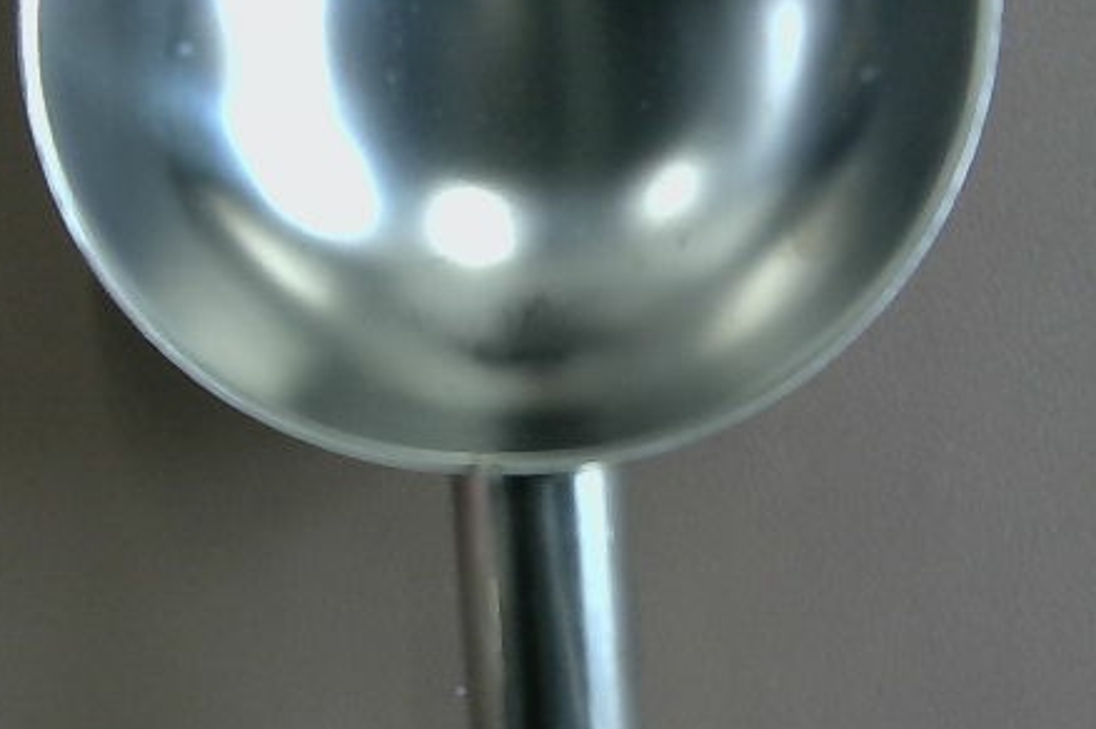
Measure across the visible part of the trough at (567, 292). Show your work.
Real size ≈ 8.6 cm
Edges: (111, 292), (895, 292)
Size in the image = 895 - 111 = 784 px
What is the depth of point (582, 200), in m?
0.14
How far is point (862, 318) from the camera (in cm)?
13.0
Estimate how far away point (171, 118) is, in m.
0.13
